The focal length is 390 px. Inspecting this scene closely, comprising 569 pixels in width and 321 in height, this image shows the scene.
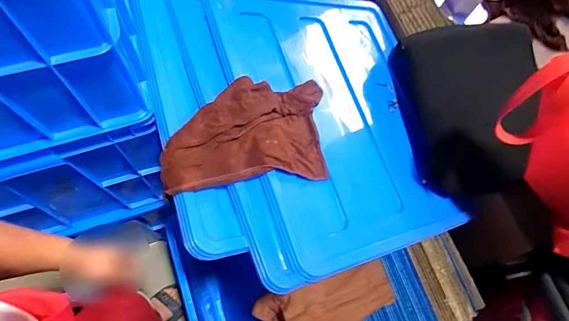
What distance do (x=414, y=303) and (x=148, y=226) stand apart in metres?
0.771

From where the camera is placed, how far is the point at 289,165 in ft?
2.237

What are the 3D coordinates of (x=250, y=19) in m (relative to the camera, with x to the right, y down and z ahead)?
(-0.070, -0.291, 0.797)

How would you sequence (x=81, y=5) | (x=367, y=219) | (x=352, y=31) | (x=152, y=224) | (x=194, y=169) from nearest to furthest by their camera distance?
1. (x=81, y=5)
2. (x=194, y=169)
3. (x=367, y=219)
4. (x=352, y=31)
5. (x=152, y=224)

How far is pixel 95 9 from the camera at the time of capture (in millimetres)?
459

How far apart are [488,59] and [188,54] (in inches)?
23.98

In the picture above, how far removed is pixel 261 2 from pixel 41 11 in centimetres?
47.4

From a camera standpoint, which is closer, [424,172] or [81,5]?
[81,5]

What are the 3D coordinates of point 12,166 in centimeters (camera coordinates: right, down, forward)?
(-44.9, 1.0, 63.8)

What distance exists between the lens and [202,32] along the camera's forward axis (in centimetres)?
75.7

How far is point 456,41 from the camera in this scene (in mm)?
843

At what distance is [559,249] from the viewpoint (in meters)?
0.621

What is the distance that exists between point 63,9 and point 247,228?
38.8 cm

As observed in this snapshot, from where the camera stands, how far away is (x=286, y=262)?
2.062ft

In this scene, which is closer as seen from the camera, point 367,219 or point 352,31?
point 367,219

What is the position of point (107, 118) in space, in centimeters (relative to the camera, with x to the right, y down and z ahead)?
(-29.1, -6.9, 63.6)

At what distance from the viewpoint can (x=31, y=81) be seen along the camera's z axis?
51.6cm

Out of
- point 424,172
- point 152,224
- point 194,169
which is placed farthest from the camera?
point 152,224

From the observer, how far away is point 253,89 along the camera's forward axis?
2.260 feet

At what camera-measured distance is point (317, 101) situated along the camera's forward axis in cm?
77.4

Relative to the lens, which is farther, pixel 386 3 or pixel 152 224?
pixel 152 224

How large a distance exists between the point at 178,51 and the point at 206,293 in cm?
80.2

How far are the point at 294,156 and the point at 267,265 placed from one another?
0.647 ft
